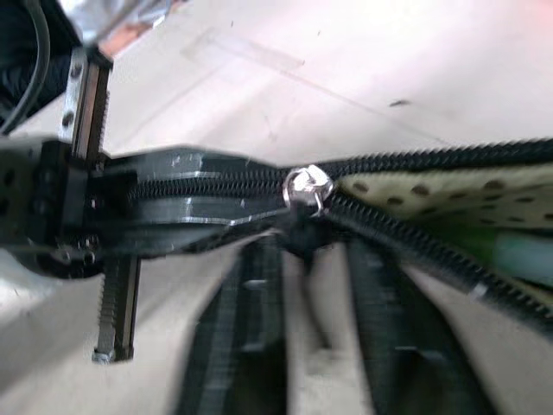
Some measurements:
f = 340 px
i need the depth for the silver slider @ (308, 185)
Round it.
8 centimeters or so.
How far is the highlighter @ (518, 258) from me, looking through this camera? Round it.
8 centimeters or so.
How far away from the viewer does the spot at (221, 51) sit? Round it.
Maybe 40 centimeters.
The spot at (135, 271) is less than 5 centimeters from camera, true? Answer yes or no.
No.
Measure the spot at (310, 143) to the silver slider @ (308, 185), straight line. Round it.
approx 18 centimeters
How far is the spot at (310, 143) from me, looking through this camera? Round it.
I'd say 25 centimeters.
